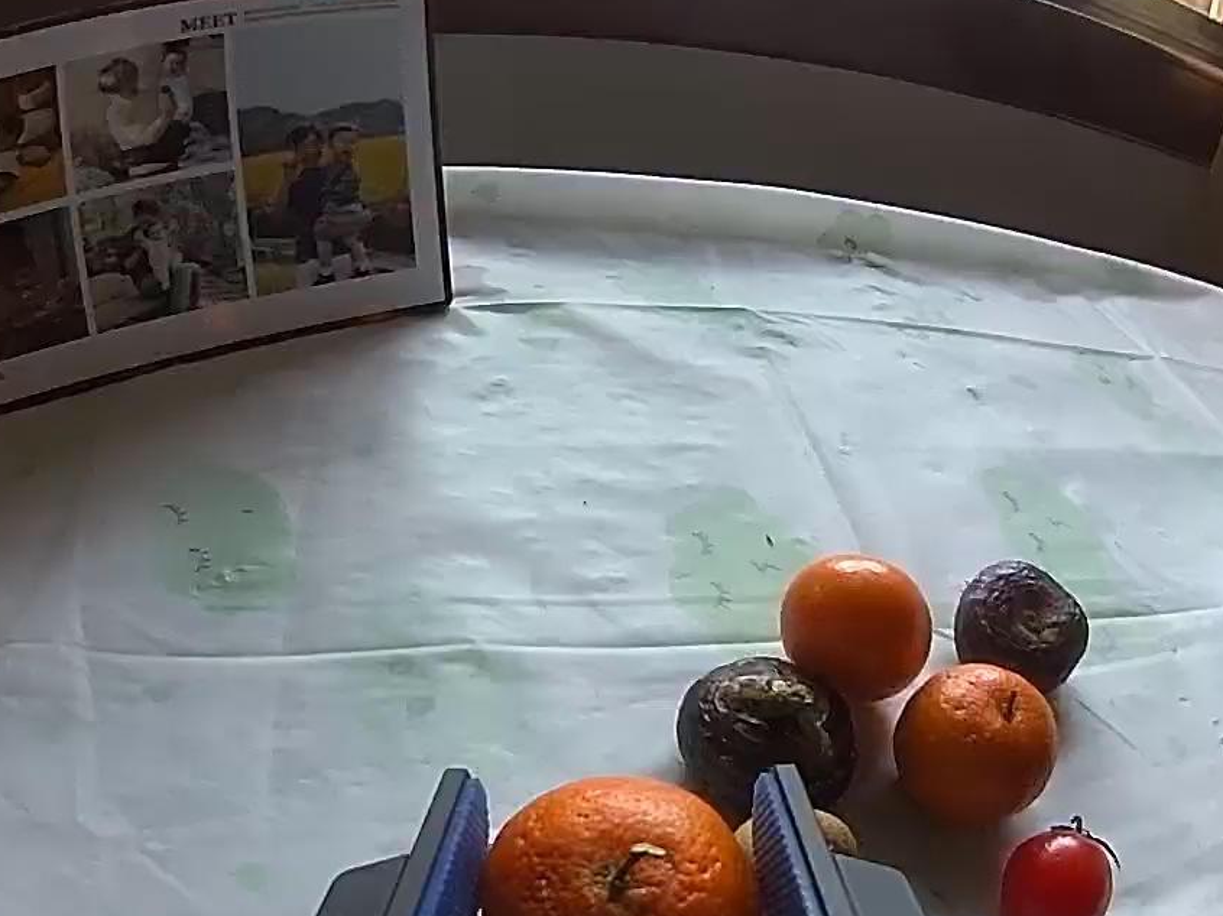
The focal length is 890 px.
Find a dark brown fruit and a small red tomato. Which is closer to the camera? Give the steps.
Dark brown fruit: pixel (753, 717), depth ≈ 19.1 cm
Small red tomato: pixel (1058, 873), depth ≈ 16.8 cm
Depths: 16.8 < 19.1
Closer to the camera: small red tomato
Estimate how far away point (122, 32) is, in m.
0.243
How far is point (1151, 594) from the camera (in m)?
0.274
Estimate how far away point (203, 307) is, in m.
0.305
